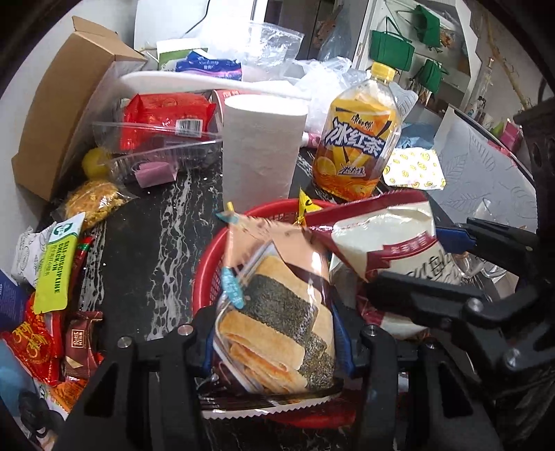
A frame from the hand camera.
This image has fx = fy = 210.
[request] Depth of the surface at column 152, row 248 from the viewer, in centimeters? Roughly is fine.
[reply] I'd say 20 cm.
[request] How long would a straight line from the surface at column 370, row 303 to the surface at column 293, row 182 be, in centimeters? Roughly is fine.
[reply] My estimate is 24 cm.
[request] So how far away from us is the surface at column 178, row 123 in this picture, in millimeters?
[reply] The camera is 248 mm from the surface at column 178, row 123.
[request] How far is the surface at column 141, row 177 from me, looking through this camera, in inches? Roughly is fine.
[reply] That's 9 in.
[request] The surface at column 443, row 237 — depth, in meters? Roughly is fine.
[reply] 0.11 m, roughly.
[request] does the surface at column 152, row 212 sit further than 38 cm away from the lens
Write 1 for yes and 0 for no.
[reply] 0
